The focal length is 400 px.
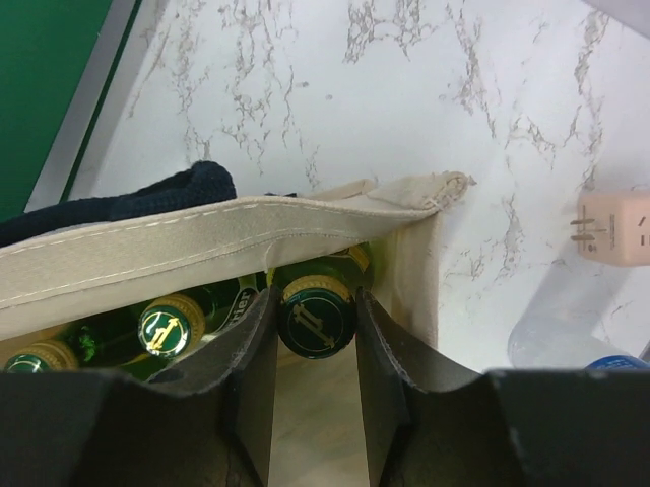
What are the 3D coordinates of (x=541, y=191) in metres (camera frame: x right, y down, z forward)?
(0.195, -0.047, 0.352)

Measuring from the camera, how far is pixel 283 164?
13.95 inches

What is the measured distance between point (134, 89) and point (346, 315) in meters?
0.323

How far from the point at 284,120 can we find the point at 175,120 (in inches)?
3.87

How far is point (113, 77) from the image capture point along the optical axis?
13.69 inches

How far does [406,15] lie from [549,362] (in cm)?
34.0

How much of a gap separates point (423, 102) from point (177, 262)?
11.26 inches

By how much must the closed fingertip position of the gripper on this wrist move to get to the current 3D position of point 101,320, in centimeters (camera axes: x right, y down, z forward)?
(-12.5, 2.3, 7.7)

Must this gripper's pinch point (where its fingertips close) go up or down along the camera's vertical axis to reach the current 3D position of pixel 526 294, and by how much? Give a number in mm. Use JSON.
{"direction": "down", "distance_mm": 26}

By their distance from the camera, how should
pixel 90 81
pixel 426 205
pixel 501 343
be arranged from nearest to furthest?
1. pixel 426 205
2. pixel 90 81
3. pixel 501 343

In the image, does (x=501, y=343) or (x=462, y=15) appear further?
(x=501, y=343)

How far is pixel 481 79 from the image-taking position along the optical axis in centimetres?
34.3

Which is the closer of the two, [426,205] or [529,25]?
[426,205]

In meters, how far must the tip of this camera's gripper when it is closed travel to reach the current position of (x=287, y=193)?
0.221

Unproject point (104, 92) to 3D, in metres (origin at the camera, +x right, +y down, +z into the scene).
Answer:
(-0.195, -0.135, 0.349)

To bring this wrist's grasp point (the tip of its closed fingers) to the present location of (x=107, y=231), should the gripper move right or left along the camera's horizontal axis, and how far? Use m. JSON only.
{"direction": "left", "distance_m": 0.059}

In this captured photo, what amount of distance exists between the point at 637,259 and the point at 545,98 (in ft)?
0.499

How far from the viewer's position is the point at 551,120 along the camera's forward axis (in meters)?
0.345

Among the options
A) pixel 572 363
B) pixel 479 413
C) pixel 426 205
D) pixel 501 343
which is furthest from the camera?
pixel 501 343

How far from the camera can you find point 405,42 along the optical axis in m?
0.341

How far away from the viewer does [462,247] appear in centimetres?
35.9

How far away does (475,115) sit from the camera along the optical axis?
346mm

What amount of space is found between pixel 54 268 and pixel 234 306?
120mm

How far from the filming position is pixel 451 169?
0.351m

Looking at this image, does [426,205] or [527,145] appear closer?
[426,205]

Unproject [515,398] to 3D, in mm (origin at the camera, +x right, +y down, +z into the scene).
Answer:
(16, 13, 33)

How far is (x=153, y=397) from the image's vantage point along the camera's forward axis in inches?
1.29
